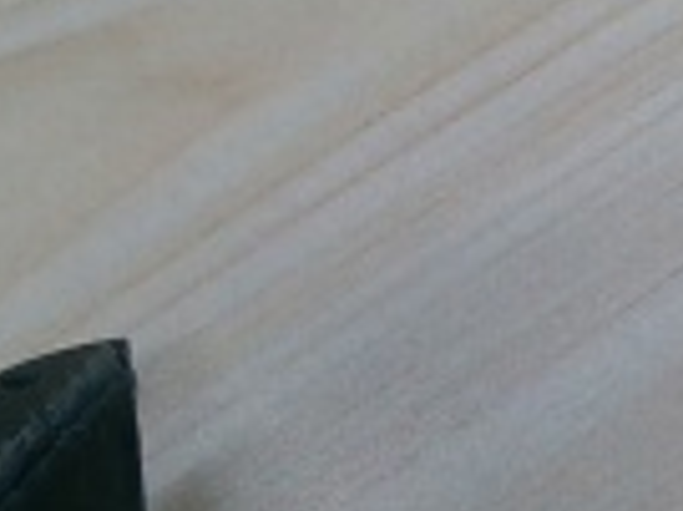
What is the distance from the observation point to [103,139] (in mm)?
137

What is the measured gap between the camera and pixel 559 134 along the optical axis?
130 millimetres

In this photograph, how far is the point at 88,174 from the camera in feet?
0.44

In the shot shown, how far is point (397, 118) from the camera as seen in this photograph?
0.438 ft

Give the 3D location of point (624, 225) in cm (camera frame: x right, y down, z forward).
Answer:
(3.2, -0.3, 12.2)

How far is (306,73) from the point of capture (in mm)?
139

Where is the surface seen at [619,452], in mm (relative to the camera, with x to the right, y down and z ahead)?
(29, 20, 109)

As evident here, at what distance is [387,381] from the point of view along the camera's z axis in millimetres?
116

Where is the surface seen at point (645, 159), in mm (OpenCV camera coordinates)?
(36, -11, 127)

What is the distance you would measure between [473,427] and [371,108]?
0.141ft

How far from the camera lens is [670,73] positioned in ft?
0.43

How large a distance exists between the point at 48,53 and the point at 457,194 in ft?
0.18

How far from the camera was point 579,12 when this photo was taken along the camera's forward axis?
0.14 metres

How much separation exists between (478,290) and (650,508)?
0.03 m

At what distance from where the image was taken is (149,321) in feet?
0.41
